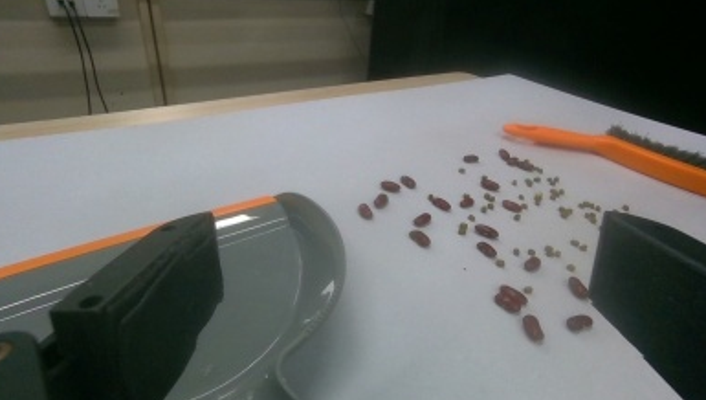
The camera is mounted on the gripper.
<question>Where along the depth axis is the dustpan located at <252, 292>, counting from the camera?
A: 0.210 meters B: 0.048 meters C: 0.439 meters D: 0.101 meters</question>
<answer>A</answer>
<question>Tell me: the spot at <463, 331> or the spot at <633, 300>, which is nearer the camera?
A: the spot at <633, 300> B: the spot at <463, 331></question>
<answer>A</answer>
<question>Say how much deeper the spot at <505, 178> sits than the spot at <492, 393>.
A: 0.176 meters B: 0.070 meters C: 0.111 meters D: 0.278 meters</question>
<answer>A</answer>
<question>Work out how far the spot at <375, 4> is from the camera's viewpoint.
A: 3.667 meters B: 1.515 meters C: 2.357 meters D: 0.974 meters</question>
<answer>B</answer>
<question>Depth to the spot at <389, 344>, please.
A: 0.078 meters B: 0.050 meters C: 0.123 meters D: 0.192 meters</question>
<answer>D</answer>
